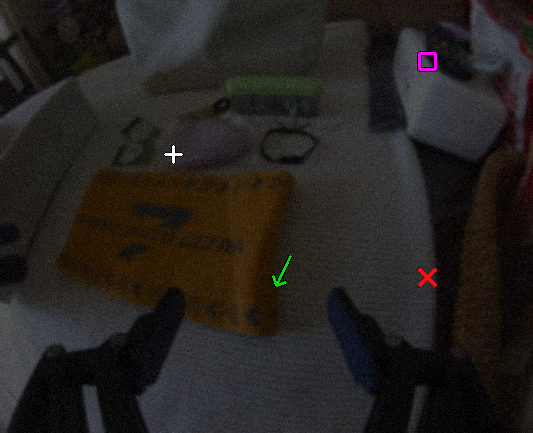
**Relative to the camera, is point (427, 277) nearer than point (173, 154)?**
Yes.

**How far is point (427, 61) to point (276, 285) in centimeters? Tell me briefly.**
They're about 25.0cm apart.

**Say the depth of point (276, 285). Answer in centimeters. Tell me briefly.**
17.3cm or so.

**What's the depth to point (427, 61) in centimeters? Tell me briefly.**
Roughly 16.0cm.

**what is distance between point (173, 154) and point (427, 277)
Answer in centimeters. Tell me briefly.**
Approximately 25.9cm.

